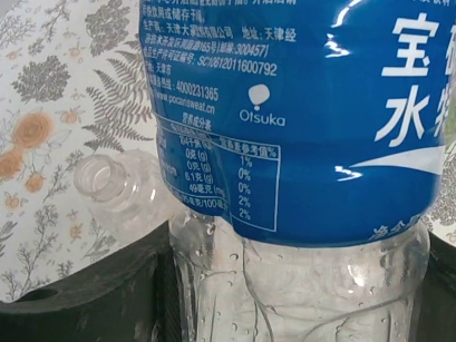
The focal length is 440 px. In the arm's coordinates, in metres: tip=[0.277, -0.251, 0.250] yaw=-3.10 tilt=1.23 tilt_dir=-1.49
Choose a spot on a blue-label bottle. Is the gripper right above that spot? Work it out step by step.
Blue-label bottle: at (297, 91)
Where the gripper would land: (296, 214)
Offset right in the picture ≈ 0.009 m
Offset up in the picture ≈ -0.003 m
Picture right, in the arm's axes = (cos(yaw), sin(yaw)) = (cos(-3.10), sin(-3.10)) = (-0.999, -0.042)
Picture up, in the arm's axes = (-sin(yaw), cos(yaw)) = (0.042, -0.999)
Move = offset right × picture right + offset up × picture up = 0.009 × (-0.999, -0.042) + (-0.003) × (0.042, -0.999) = (-0.009, 0.003) m
Goal = tip + move = (0.277, -0.251) + (-0.009, 0.003) = (0.268, -0.248) m
Length of the move = √((-0.009)² + 0.003²) = 0.009 m
Lined up (within 0.02 m)? 0.009 < 0.02, so yes
